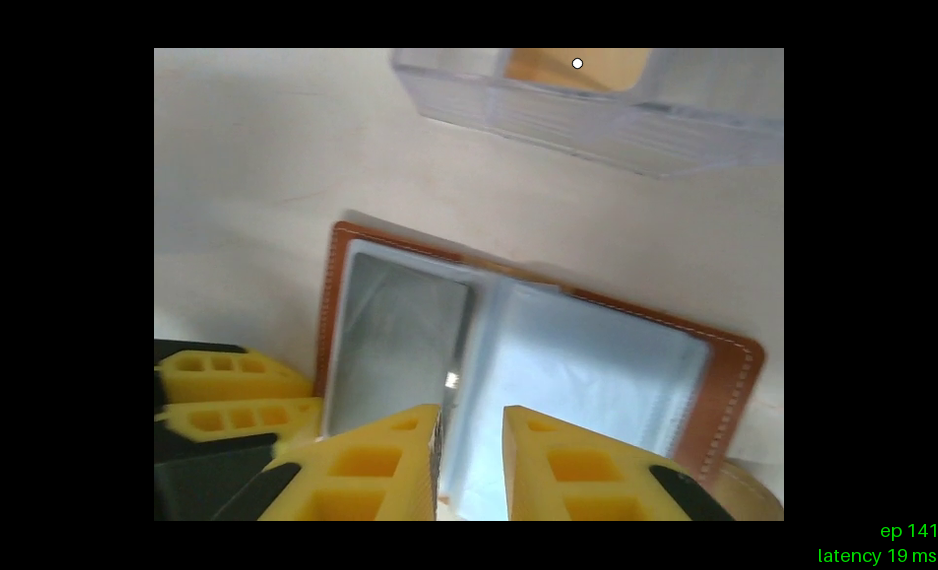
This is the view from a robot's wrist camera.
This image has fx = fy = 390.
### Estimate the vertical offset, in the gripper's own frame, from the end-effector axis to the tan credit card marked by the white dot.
up 81 millimetres

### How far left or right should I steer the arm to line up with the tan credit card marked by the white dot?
right 34 millimetres

